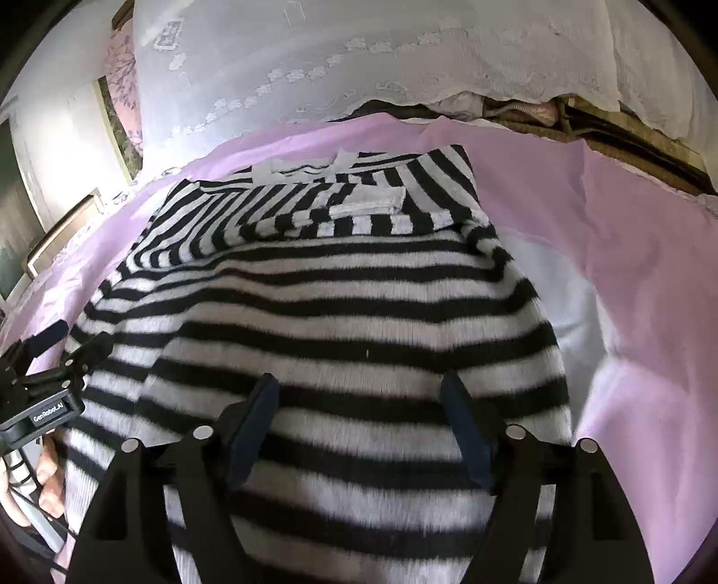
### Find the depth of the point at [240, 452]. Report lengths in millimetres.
About 65 mm from the camera.

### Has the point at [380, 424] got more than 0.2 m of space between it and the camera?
No.

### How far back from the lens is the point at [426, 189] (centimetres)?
Somewhere near 22.8 cm.

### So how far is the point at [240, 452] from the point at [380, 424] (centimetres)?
roughly 5.9 cm

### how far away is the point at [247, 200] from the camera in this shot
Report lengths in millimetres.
Roughly 272 mm from the viewpoint.

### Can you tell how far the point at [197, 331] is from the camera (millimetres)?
About 142 mm.

